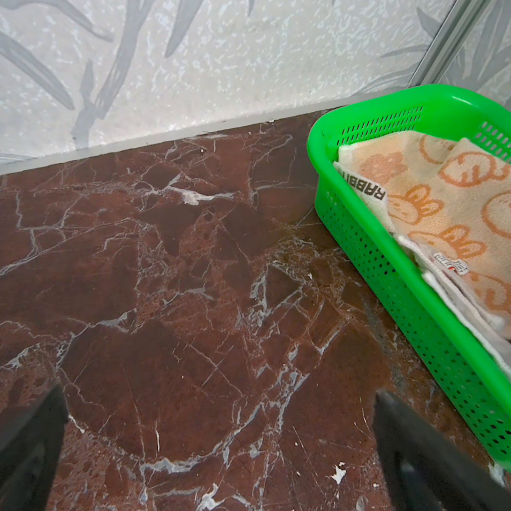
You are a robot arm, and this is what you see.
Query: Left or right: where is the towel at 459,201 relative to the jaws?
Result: Right, judging by the image.
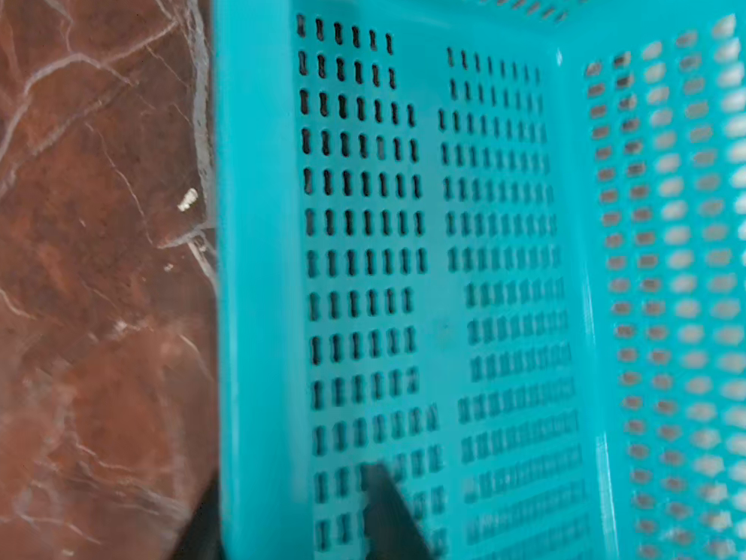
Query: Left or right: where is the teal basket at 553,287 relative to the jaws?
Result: Right, judging by the image.
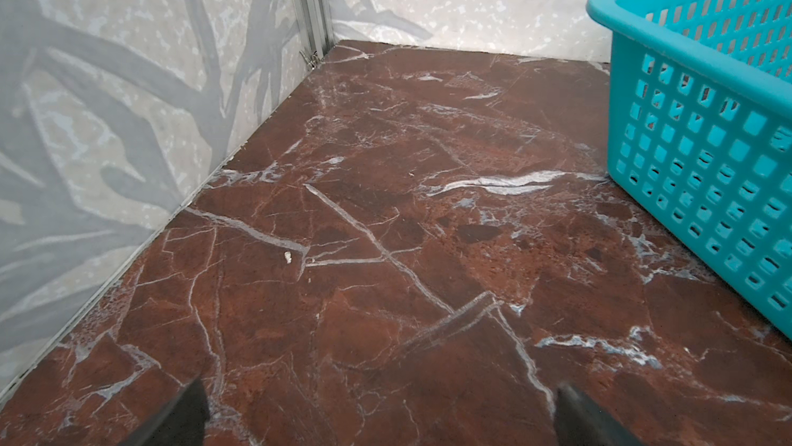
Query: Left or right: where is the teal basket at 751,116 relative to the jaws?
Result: Right, judging by the image.
